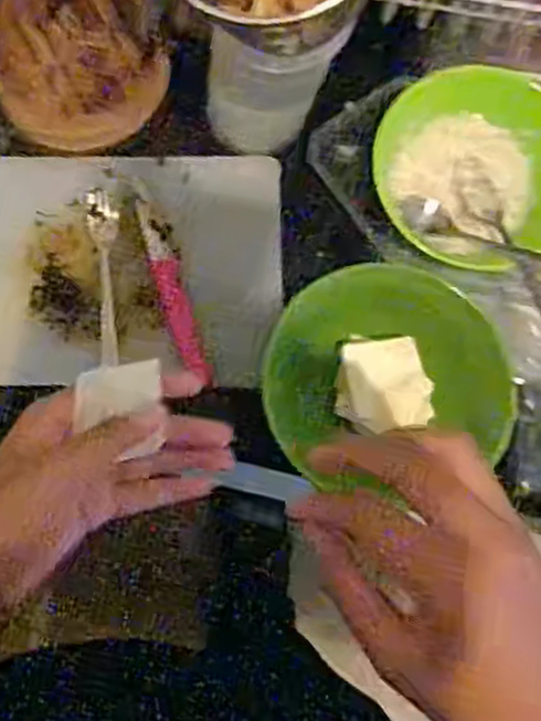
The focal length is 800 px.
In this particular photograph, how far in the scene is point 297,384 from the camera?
632 millimetres

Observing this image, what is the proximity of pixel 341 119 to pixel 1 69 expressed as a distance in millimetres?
279

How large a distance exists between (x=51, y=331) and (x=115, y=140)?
0.17 metres

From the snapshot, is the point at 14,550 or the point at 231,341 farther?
the point at 231,341

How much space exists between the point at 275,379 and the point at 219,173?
0.17 m

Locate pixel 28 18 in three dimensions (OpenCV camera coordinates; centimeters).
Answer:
(-18.8, -26.5, 59.5)

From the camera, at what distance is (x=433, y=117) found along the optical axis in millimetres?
627

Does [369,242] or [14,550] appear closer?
[14,550]

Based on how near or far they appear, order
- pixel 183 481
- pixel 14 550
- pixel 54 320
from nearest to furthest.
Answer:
1. pixel 14 550
2. pixel 183 481
3. pixel 54 320

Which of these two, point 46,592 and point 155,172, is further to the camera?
point 155,172

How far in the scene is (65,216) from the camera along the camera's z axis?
626 millimetres

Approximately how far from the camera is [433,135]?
632mm

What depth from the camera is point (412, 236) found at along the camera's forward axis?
24.42 inches

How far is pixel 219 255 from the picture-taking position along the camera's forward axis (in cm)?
63.9

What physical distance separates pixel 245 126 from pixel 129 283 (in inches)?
6.15

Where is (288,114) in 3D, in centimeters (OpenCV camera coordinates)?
(1.1, -19.5, 64.3)

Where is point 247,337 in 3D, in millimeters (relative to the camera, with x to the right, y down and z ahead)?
(-20, -18, 634)

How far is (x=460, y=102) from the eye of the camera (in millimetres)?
625

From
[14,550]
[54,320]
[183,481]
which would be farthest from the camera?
[54,320]

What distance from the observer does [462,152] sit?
647mm

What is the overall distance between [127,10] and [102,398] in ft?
1.15

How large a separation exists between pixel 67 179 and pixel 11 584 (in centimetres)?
35.0

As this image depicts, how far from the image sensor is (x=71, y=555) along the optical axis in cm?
41.5
